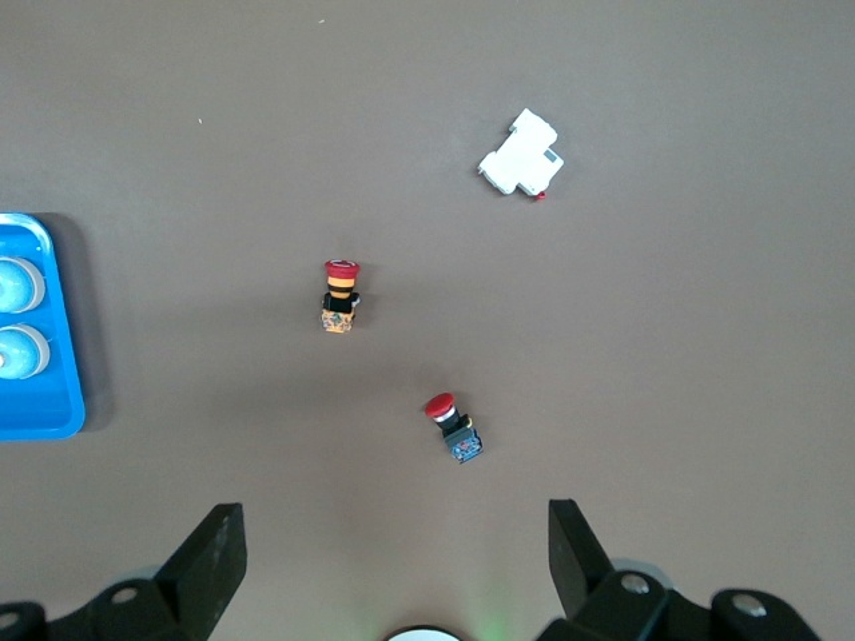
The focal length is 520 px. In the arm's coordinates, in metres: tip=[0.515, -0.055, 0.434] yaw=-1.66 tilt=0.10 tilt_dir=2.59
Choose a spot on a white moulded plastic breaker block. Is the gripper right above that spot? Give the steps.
White moulded plastic breaker block: pixel (524, 160)
Spot straight below the gripper: (433, 297)
Error right in the picture: about 0.094 m
Error up in the picture: about 0.145 m
Picture right, in the arm's axes = (cos(yaw), sin(yaw)) = (cos(-1.66), sin(-1.66)) = (-0.089, -0.996)
Picture up, in the arm's axes = (-sin(yaw), cos(yaw)) = (0.996, -0.089)
Move = error right * picture right + error up * picture up = 0.094 * (-0.089, -0.996) + 0.145 * (0.996, -0.089) = (0.136, -0.107) m
Goal = tip + move = (0.515, -0.055) + (0.136, -0.107) = (0.651, -0.162) m
Length of the move = sqrt(0.136^2 + (-0.107)^2) = 0.173 m
Lined up (within 0.02 m)? 0.173 >= 0.02, so no
